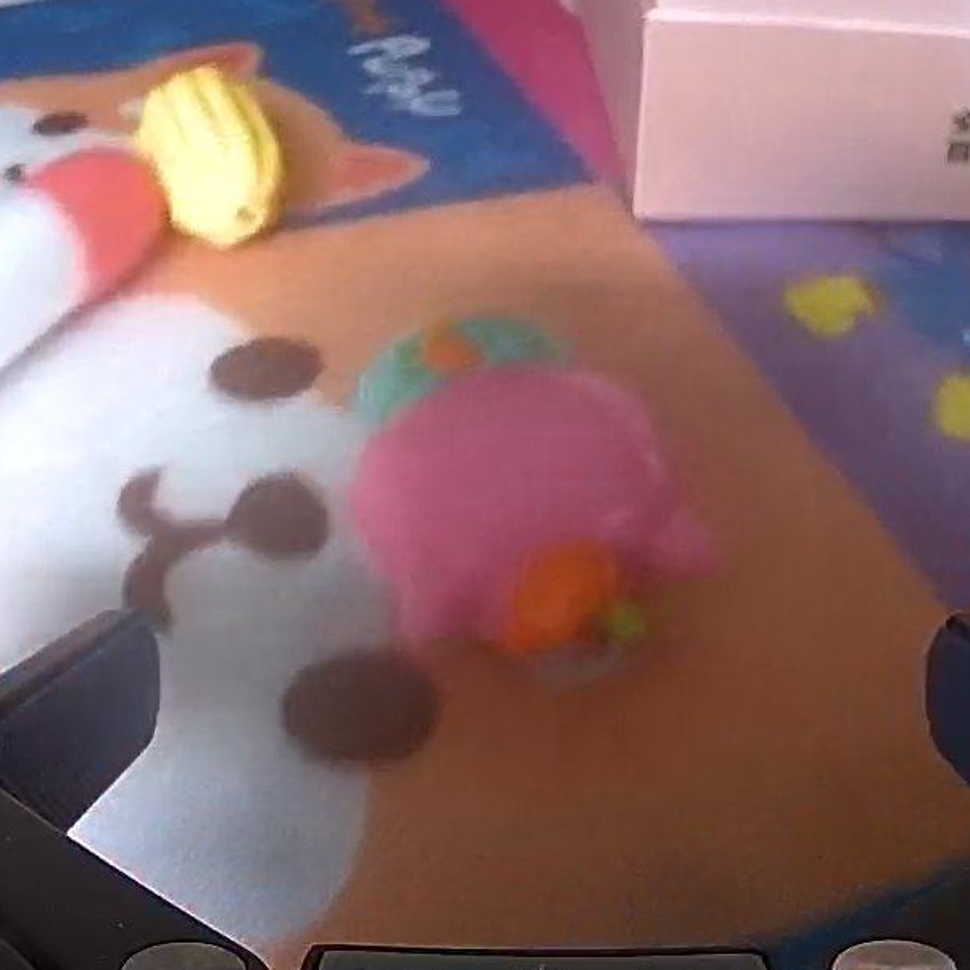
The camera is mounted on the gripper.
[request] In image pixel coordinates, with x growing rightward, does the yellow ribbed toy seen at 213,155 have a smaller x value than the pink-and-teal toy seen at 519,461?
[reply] yes
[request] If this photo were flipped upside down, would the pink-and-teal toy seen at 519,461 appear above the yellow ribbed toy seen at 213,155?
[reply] yes
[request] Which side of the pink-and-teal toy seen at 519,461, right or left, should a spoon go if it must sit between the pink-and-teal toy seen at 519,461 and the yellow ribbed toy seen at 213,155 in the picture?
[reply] left
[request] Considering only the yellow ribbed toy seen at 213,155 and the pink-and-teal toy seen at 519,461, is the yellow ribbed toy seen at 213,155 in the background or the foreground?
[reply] the background
